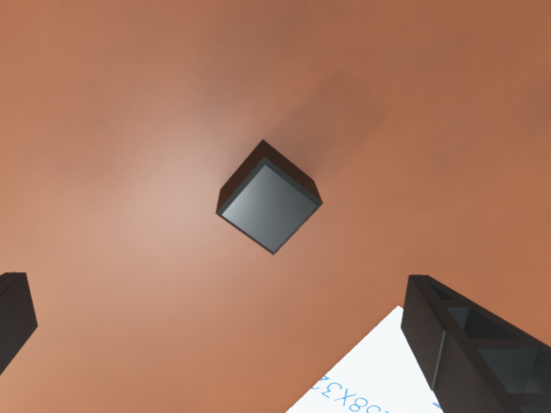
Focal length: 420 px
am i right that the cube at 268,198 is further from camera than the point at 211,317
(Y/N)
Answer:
N
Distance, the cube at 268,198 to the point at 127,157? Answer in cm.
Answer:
5.4 cm
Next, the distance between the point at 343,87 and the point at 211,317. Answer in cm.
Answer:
10.4 cm
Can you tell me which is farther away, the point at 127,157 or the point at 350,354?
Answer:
The point at 350,354
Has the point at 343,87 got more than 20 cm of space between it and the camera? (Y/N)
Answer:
N
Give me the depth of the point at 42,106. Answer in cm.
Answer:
13.5 cm
